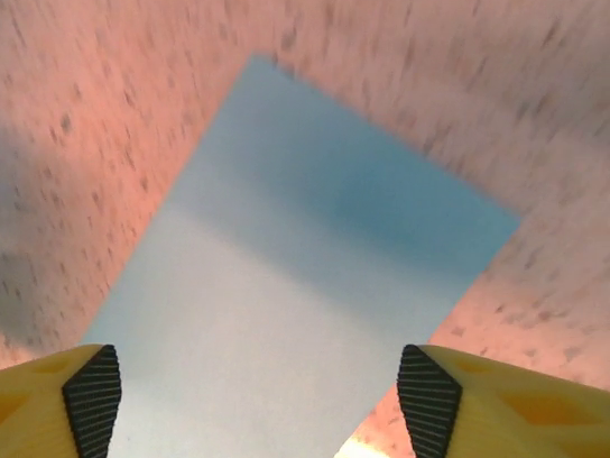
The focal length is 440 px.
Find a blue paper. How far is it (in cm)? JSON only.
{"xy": [310, 248], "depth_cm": 14.2}
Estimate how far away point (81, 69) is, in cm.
15.8
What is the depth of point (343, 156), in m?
0.14
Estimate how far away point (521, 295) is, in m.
0.13
